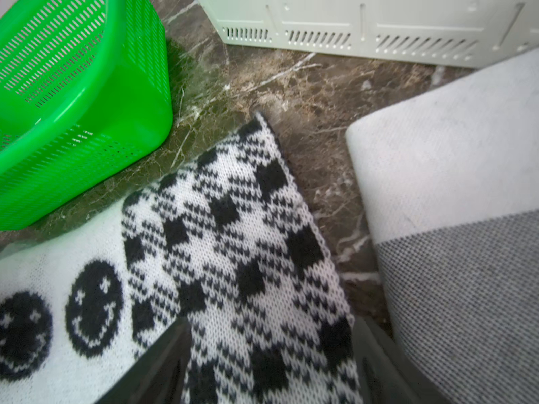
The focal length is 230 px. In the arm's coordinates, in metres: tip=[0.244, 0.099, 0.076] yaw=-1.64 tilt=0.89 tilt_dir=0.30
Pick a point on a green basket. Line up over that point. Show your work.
Green basket: pixel (61, 108)
Going straight down, the gripper lands at: (291, 324)
Error right in the picture ≈ -0.138 m
Error up in the picture ≈ 0.123 m
Picture right, in the arm's axes = (cos(yaw), sin(yaw)) = (cos(-1.64), sin(-1.64)) = (-0.069, -0.998)
Picture up, in the arm's axes = (-sin(yaw), cos(yaw)) = (0.998, -0.069)
Move = error right * picture right + error up * picture up = -0.138 * (-0.069, -0.998) + 0.123 * (0.998, -0.069) = (0.132, 0.129) m
Target = tip + move = (0.244, 0.099) + (0.132, 0.129) = (0.376, 0.228) m
Length of the move = sqrt(0.132^2 + 0.129^2) = 0.185 m
Lined up before moving (within 0.02 m)? 0.185 >= 0.02, so no
